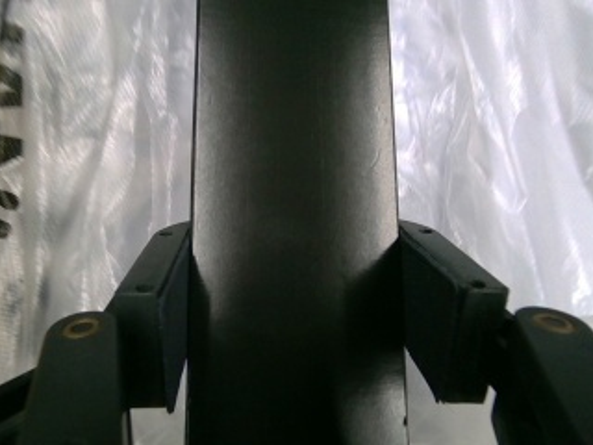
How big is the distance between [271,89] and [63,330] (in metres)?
0.064

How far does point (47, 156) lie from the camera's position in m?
0.126

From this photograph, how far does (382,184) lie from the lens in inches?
3.60

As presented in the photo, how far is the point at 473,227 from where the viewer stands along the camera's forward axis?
0.176 meters

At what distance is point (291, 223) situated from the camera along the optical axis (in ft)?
0.286

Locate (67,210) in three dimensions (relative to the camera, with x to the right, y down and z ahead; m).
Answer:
(-0.078, -0.004, 0.130)

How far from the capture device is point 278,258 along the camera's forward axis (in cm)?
8.6

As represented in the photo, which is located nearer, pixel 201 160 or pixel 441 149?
pixel 201 160

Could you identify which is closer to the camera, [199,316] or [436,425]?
[199,316]

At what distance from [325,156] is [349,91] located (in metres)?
0.016

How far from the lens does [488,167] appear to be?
18.0 centimetres

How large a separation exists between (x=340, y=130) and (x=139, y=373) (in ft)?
0.211

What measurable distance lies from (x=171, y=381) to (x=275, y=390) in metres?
0.021

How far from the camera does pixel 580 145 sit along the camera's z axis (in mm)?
191

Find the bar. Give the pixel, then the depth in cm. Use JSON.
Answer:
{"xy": [293, 139], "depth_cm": 9.0}

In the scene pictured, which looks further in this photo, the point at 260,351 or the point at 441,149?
the point at 441,149

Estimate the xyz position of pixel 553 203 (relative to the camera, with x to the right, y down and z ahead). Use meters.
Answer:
(0.111, -0.008, 0.185)

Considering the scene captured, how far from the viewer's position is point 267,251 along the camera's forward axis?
0.086 meters

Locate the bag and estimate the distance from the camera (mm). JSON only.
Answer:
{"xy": [516, 139], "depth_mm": 184}
